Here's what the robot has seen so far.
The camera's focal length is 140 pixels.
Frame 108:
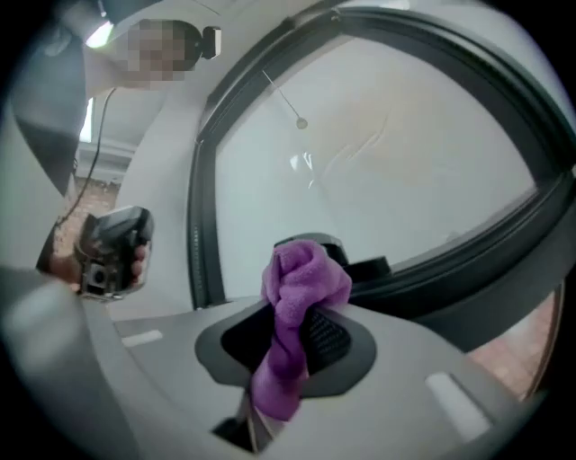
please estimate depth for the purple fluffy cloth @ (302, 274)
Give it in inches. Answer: 3.4
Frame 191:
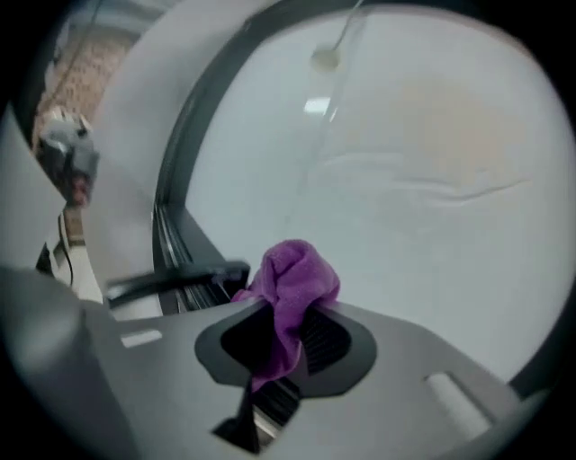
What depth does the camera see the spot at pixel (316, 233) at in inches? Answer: 6.8
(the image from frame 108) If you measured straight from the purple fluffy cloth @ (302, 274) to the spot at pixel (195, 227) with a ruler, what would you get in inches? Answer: 19.4
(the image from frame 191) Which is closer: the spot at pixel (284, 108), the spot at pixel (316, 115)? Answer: spot at pixel (316, 115)
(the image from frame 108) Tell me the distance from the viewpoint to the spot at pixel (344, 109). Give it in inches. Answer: 10.4
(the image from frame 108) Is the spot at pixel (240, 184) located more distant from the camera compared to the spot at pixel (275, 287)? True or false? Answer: true
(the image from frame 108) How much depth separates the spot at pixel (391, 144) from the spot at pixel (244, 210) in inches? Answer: 7.9
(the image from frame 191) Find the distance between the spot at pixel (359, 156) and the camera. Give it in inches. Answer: 5.6
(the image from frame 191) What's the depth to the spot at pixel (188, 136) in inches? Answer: 12.4
